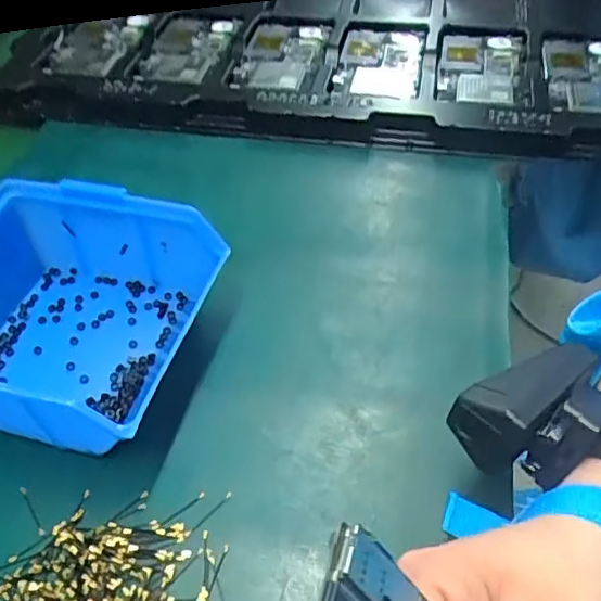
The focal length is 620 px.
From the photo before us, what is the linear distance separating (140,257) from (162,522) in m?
0.15

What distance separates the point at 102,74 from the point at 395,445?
399 millimetres

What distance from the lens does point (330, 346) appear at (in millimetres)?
353

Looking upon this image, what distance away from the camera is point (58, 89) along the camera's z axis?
511 mm

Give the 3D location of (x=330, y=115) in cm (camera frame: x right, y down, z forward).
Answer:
(2.2, -13.6, 45.4)

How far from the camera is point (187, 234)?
33.3cm

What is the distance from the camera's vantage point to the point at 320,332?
0.36 metres

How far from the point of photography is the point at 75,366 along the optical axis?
333mm

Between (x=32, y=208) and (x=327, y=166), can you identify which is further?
(x=327, y=166)

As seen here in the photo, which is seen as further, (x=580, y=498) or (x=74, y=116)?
(x=74, y=116)

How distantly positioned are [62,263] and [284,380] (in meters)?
0.16

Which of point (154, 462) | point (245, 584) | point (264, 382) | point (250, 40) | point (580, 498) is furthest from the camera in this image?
point (250, 40)

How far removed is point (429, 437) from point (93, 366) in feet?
0.59

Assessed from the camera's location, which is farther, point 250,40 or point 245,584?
point 250,40

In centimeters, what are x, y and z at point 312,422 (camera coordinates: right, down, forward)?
(0.6, 6.2, 31.5)

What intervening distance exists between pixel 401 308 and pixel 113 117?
0.28 m

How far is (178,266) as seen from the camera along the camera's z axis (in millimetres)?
351

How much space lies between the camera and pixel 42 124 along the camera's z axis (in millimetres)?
498

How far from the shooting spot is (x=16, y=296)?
0.37m

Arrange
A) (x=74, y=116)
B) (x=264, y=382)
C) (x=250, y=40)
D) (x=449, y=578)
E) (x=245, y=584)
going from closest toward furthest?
1. (x=449, y=578)
2. (x=245, y=584)
3. (x=264, y=382)
4. (x=74, y=116)
5. (x=250, y=40)

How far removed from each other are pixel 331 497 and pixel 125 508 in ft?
0.31

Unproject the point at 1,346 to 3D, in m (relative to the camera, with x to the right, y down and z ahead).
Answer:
(-0.168, 0.026, 0.347)

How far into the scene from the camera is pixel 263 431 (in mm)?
313
